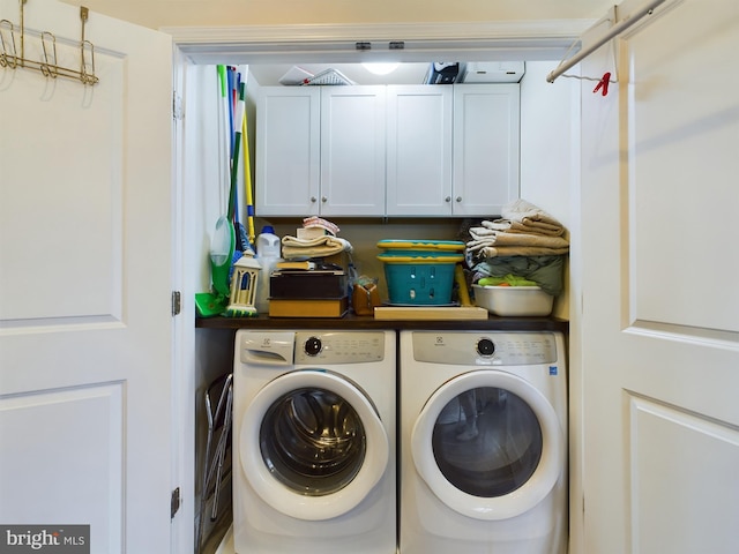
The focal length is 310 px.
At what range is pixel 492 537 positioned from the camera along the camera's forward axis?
3.69 feet

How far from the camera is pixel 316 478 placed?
48.6 inches

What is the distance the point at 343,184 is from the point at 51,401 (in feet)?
4.96

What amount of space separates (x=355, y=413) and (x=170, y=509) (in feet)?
2.25

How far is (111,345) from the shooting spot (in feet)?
3.14

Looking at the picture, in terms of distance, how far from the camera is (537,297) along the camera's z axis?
4.15 feet

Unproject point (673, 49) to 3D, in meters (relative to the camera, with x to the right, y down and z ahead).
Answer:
(0.75, -0.56, 0.75)

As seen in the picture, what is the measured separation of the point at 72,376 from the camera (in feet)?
2.99

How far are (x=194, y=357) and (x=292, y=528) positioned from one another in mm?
751

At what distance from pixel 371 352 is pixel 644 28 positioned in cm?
125

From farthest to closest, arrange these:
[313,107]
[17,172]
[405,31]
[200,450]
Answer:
[313,107] → [200,450] → [405,31] → [17,172]

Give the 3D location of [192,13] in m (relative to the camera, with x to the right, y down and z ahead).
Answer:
(-0.62, -0.92, 1.07)

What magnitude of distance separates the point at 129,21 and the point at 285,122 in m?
0.82

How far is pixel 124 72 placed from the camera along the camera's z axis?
0.96 m

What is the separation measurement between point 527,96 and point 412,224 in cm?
93

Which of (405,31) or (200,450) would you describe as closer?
(405,31)

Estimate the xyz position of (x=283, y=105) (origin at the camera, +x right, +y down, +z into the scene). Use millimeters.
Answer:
(-509, -1014, 1818)

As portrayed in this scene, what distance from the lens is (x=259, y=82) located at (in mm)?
1985

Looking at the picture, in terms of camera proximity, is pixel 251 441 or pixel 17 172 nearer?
pixel 17 172

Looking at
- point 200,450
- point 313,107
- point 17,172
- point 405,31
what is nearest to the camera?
point 17,172

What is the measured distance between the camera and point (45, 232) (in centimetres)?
88

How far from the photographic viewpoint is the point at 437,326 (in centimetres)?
121

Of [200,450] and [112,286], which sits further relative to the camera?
[200,450]
